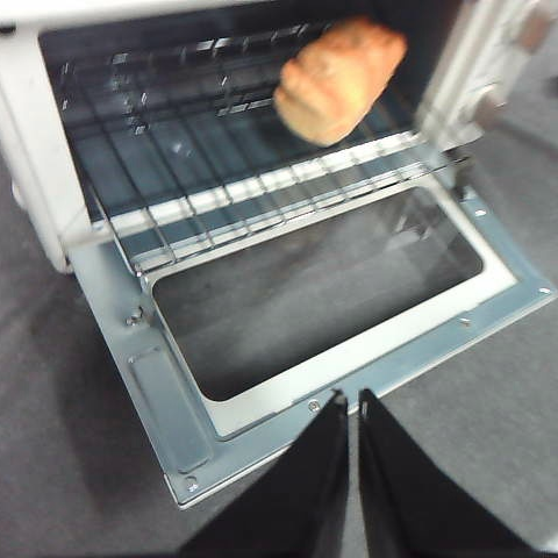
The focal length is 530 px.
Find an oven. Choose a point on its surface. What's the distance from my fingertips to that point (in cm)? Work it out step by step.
Where the fingertips would meet: at (358, 406), depth ~ 12.3 cm
Oven: at (260, 270), depth ~ 39.0 cm
Forward = object depth - fingertip depth = 39.0 - 12.3 = 26.7 cm
Right of the fingertips ~ -7.0 cm
Down from the fingertips ~ -3.7 cm
Straight-line distance = sqrt(forward**2 + right**2 + down**2) = sqrt(26.7**2 + (-7.0)**2 + (-3.7)**2) = 27.8 cm
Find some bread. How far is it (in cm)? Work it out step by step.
Location: (330, 86)
Edges: (294, 131), (373, 23)
Apparent size = sqrt((373 - 294)**2 + (131 - 23)**2) = 134 px
Physical size ~ 8.8 cm
Distance = focal length * physical size / apparent size = 530 * 8.8 / 134 = 34.8 cm
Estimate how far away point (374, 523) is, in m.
0.089
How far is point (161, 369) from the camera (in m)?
0.293
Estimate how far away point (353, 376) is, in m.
0.321
